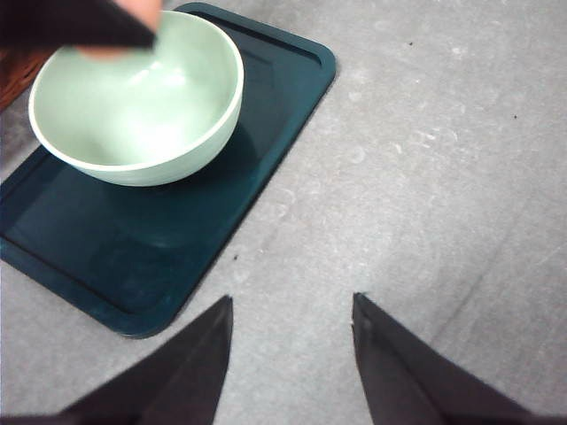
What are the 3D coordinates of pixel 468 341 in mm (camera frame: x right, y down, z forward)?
(105, 77, 238)

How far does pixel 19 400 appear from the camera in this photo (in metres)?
0.228

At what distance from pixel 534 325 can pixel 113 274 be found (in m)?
0.261

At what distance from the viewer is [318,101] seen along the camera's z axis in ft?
1.048

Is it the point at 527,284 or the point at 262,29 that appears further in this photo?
the point at 262,29

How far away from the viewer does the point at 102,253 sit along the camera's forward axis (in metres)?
0.264

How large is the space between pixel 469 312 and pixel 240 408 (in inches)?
5.79

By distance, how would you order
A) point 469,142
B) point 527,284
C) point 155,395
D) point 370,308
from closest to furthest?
point 155,395 → point 370,308 → point 527,284 → point 469,142

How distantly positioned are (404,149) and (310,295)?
0.132m

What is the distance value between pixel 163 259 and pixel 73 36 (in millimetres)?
142

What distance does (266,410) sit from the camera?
22.4 cm

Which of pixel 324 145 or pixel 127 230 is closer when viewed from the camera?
pixel 127 230

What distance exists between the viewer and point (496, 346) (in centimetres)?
23.6

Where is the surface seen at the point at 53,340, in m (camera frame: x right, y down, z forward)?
(-0.143, 0.078, 0.242)

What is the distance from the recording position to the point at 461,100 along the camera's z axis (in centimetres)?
31.9

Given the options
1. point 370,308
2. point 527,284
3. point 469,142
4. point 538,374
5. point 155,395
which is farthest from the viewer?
point 469,142

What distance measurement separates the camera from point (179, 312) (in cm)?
24.9

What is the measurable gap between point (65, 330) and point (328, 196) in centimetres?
18.8

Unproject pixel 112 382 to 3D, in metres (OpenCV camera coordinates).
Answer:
(-0.034, 0.033, 0.077)

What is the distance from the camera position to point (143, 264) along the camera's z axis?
26.0 centimetres

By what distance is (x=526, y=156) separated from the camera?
29.5 centimetres

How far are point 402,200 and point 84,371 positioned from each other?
22.7 centimetres

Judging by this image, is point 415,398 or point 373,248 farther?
point 373,248
